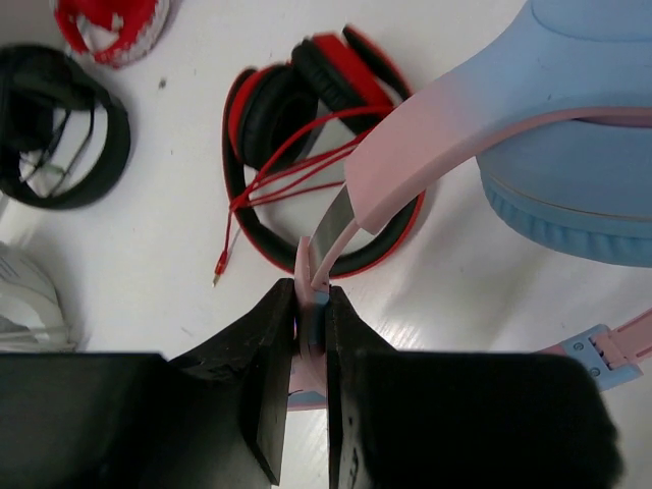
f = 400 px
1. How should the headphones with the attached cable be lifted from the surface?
They should be lifted by the headband rather than pulled by the cable.
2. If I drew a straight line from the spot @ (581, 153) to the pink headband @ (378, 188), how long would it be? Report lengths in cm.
About 4.2 cm.
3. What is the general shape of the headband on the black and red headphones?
A curved arch
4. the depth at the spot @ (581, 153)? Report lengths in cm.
8.1 cm, roughly.
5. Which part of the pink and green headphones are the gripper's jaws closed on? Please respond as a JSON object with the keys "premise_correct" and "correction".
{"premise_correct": false, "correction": "The headphones are pink and blue, not pink and green; the jaws are closed on a part of their band."}
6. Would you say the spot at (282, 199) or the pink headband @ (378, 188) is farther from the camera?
The spot at (282, 199) is further away.
